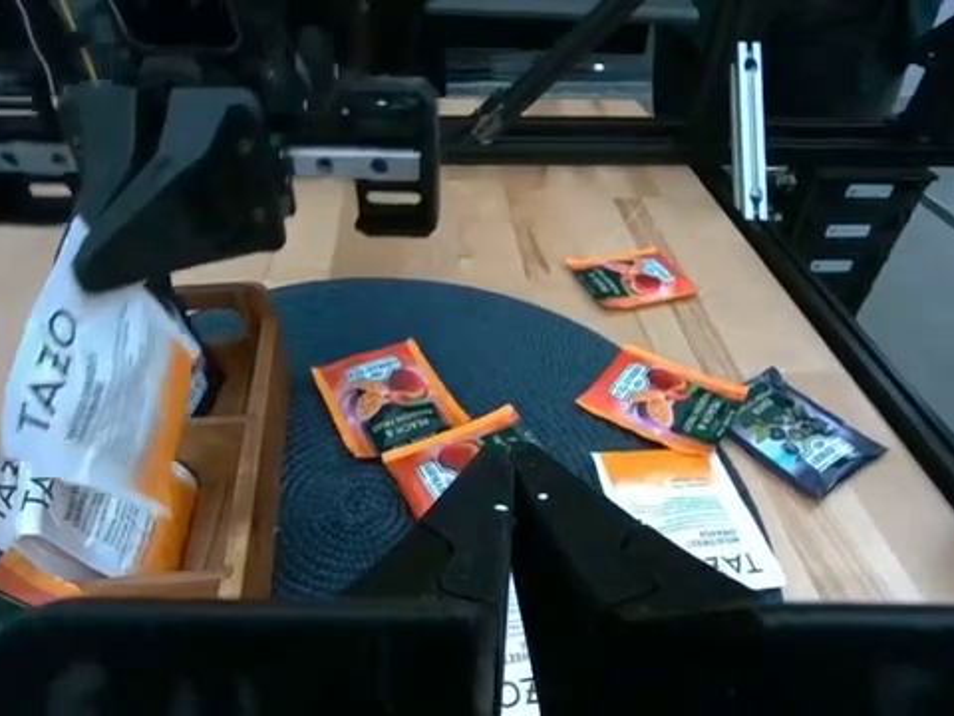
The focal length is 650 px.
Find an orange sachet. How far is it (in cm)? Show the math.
Position in the image: (672, 404)
Edge pixels: (599, 378), (731, 424)
Span in pixels = sqrt((731 - 599)**2 + (424 - 378)**2) = 140 px
Actual span ~ 7.4 cm
Distance from the camera = focal length * actual span / span in pixels = 650 * 7.4 / 140 = 34.4 cm
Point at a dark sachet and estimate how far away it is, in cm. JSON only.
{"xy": [795, 436], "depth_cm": 34.3}
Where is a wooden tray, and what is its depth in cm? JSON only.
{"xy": [235, 438], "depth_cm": 28.7}
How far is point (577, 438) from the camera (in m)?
0.343
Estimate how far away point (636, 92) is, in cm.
74.0
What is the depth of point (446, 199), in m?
0.546
